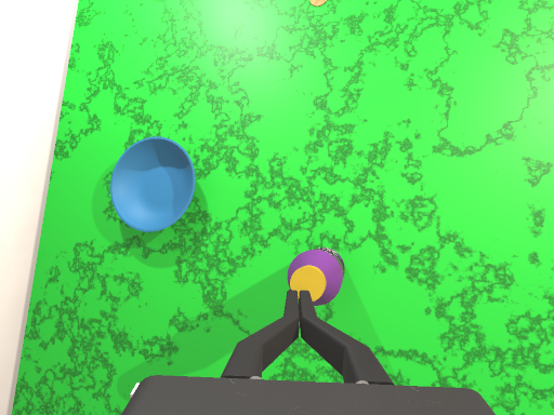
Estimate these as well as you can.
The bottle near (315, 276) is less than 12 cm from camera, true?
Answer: no
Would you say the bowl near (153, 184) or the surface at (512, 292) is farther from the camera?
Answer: the bowl near (153, 184)
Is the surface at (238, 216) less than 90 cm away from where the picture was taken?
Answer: yes
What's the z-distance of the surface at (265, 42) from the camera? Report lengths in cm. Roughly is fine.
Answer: 48 cm
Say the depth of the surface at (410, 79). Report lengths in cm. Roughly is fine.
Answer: 42 cm
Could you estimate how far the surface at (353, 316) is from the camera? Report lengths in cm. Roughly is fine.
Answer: 41 cm
